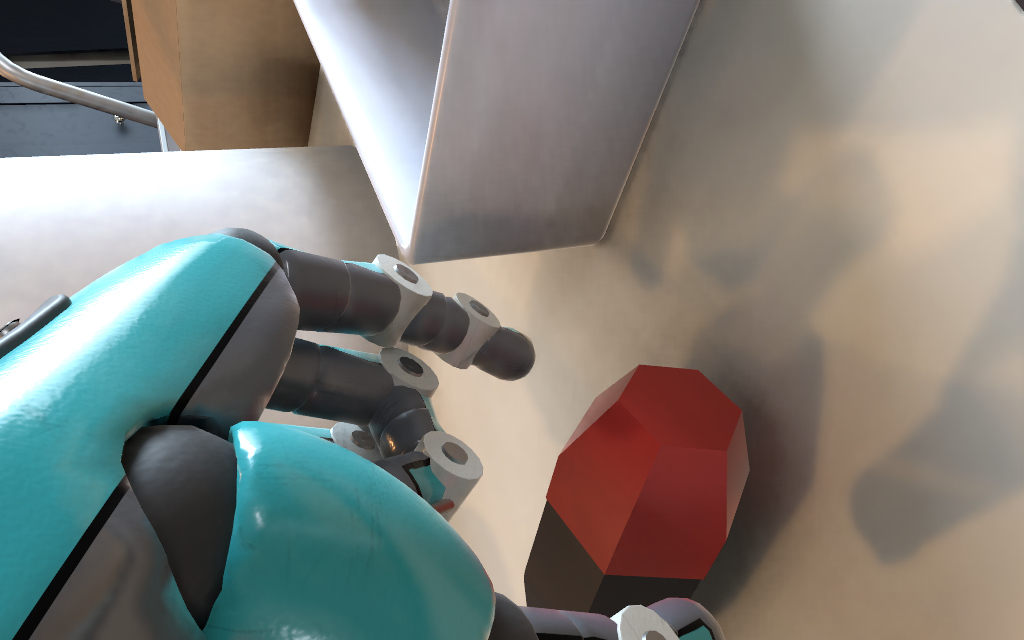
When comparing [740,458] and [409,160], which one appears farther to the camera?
[409,160]

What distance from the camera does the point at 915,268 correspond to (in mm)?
88

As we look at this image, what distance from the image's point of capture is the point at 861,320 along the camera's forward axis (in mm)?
96

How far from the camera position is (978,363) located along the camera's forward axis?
0.082 metres

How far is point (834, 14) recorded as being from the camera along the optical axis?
0.093 m

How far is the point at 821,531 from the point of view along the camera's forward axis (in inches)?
4.19

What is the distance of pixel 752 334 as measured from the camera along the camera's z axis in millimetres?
114

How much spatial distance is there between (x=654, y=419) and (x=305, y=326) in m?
0.049

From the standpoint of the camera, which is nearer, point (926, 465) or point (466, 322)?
point (926, 465)

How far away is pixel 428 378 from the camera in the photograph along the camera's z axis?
117 millimetres

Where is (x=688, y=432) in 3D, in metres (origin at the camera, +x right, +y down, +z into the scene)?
(0.024, 0.015, 0.104)

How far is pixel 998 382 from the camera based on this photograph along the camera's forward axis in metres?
0.081

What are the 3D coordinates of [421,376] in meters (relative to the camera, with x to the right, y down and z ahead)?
(-0.014, 0.009, 0.116)

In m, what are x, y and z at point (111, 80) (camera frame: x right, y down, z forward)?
(-1.704, -1.019, 3.200)

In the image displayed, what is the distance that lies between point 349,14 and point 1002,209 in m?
0.156

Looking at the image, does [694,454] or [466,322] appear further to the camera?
[466,322]

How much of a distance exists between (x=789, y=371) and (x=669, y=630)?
42 millimetres

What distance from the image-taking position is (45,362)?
2.23 inches

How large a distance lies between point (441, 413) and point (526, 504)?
0.209 feet

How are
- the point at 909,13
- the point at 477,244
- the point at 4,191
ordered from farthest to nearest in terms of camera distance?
the point at 4,191 → the point at 477,244 → the point at 909,13

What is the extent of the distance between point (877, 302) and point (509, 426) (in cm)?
12.3

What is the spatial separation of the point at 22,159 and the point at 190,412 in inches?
10.06

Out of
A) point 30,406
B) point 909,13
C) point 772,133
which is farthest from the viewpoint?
point 772,133
